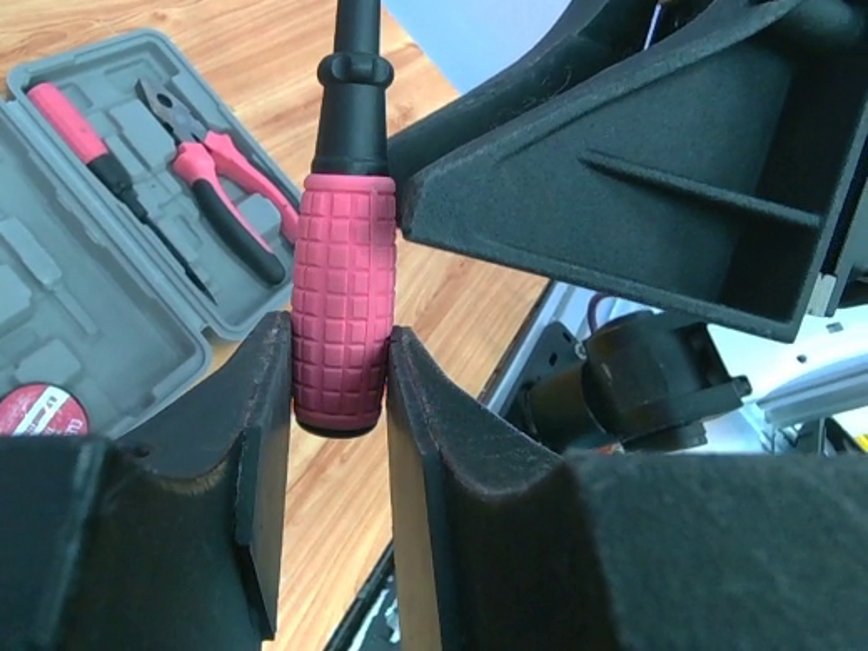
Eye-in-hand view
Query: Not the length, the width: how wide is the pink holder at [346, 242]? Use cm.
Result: My estimate is 2.0 cm.
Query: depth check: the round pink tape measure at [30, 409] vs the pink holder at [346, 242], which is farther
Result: The more distant is the round pink tape measure.
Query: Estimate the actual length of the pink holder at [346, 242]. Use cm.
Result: I'd guess 5.2 cm.
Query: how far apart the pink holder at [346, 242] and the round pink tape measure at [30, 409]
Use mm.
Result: It's about 229 mm.
